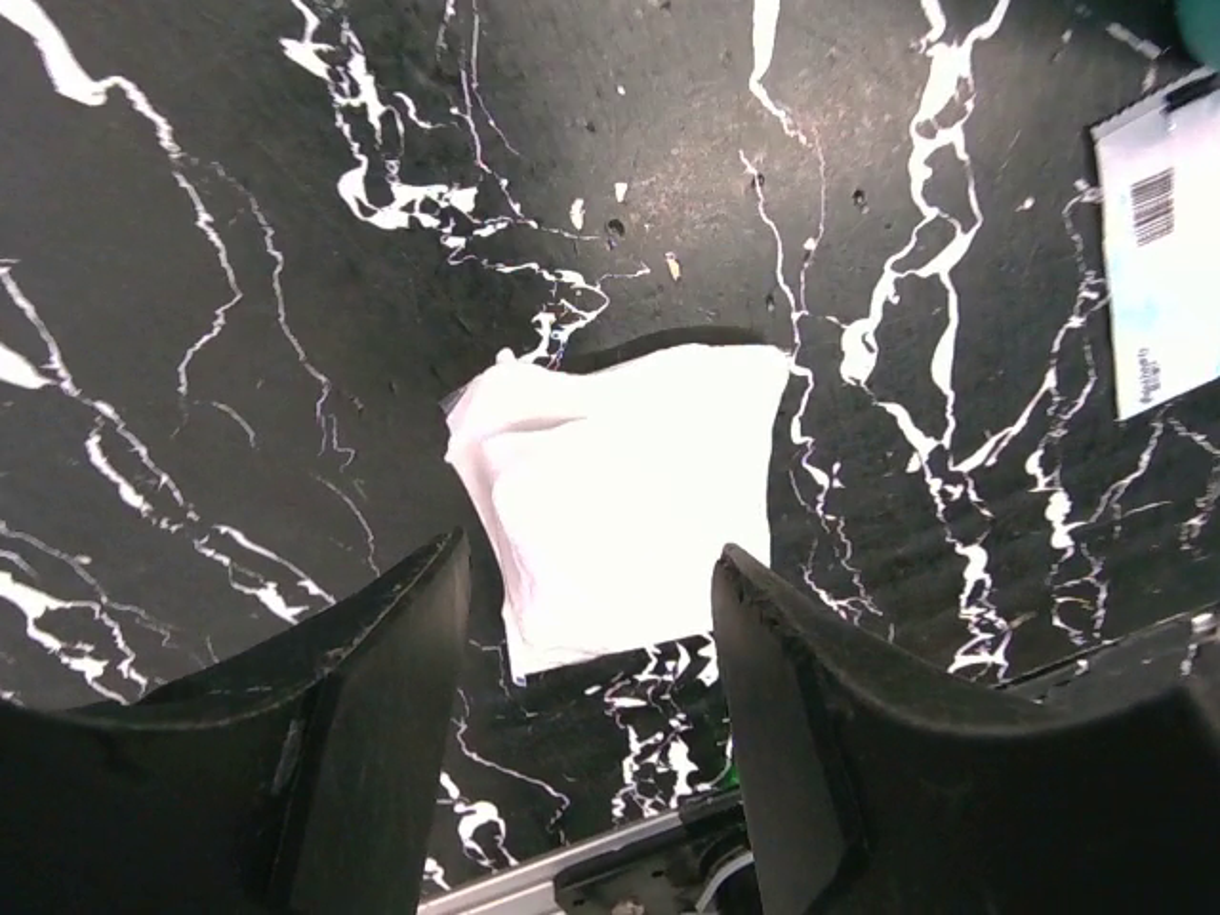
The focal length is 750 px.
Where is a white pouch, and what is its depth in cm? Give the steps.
Position in the image: (622, 488)
Edges: (482, 525), (771, 449)
Apparent size = √((771 − 482)² + (525 − 449)²) = 299 px
Real size ≈ 8.6 cm
Distance from the camera = focal length × real size / apparent size = 750 × 8.6 / 299 = 21.6 cm
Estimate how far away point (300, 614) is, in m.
0.239
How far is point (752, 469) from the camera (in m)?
0.221
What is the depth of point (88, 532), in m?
0.211
